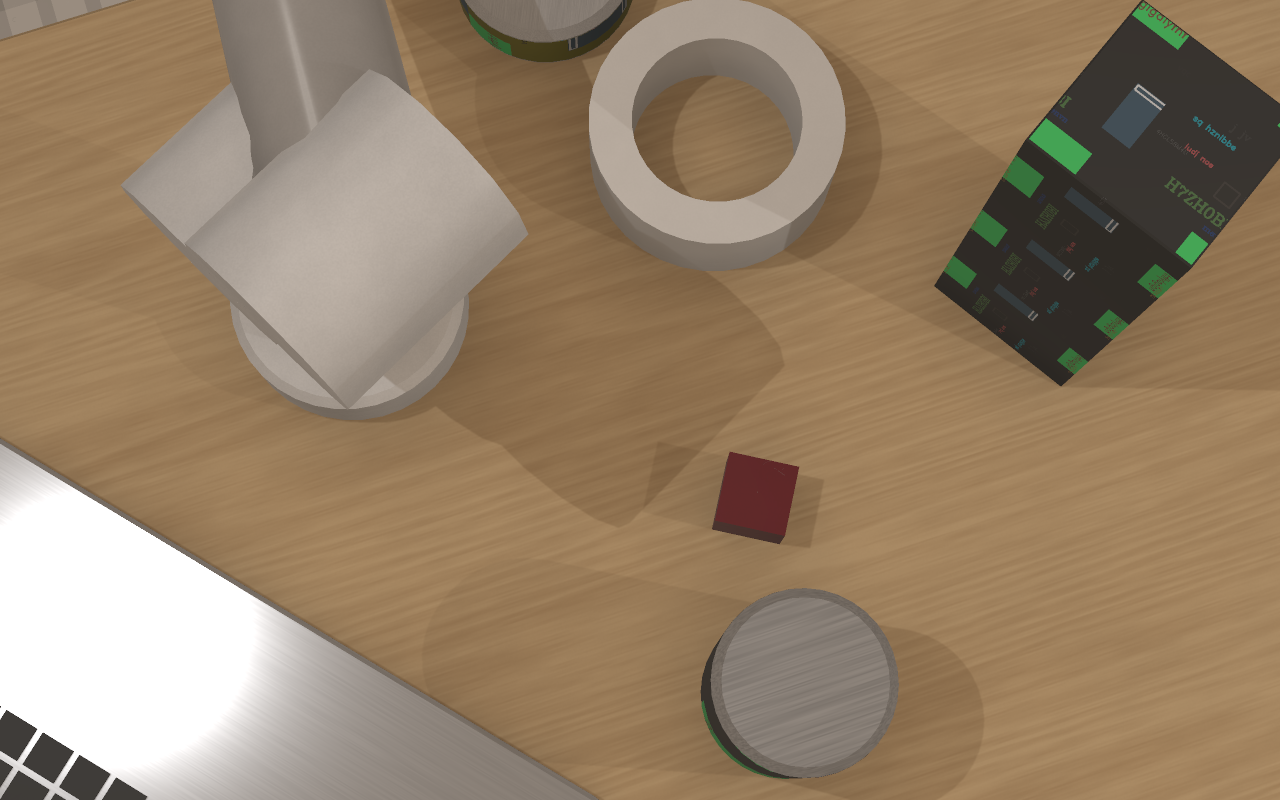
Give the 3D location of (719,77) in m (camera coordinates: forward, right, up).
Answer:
(0.952, 0.037, 0.152)

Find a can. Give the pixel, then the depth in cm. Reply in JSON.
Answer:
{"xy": [800, 685], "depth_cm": 79.0}

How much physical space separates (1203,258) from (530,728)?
0.38 metres

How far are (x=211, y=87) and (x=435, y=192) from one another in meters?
0.33

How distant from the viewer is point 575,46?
0.93 m

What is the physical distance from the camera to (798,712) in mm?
788

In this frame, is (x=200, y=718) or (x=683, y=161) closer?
(x=200, y=718)

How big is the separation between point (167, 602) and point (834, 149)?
0.36m

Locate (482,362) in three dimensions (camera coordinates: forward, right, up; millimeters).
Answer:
(925, -72, 17)

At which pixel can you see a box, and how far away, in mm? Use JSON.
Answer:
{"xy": [1114, 195], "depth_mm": 717}

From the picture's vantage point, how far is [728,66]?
93.8cm

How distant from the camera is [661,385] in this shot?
36.37 inches

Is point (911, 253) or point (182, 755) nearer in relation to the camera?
point (182, 755)

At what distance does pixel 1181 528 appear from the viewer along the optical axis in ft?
3.00

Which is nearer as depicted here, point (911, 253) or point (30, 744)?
point (30, 744)

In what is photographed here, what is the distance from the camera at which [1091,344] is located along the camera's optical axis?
0.85 m

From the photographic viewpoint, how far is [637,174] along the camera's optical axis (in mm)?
892

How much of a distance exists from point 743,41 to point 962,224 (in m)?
0.14

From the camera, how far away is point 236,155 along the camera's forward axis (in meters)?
0.70
